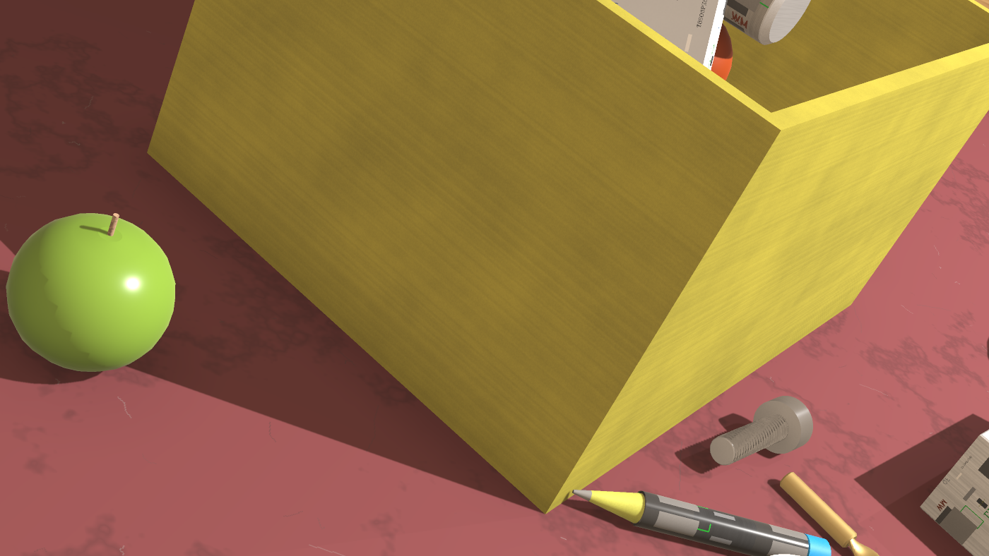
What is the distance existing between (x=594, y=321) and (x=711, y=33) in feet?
0.584

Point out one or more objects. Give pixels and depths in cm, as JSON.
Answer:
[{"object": "bolt", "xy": [766, 431], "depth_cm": 70.8}]

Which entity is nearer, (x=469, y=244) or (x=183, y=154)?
(x=469, y=244)

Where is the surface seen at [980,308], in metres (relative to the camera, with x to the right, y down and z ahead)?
(0.380, 0.024, 1.016)

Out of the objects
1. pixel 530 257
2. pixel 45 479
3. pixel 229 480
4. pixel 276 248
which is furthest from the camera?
pixel 276 248

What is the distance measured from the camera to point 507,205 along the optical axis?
1.915 feet

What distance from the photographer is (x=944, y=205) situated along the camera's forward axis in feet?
3.826

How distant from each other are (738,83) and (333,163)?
39.2cm

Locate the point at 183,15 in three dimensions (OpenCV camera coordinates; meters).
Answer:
(-0.206, -0.174, 0.863)

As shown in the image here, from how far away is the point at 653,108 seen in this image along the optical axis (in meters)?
0.530

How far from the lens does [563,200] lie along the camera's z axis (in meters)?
0.566

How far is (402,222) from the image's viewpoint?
2.040 feet

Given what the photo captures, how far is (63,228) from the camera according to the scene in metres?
0.539

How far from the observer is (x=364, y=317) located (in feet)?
2.136

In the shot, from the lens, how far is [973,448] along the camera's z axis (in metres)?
0.723

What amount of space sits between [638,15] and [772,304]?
17.4cm

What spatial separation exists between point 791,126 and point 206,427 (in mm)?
278

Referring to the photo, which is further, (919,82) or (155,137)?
(155,137)
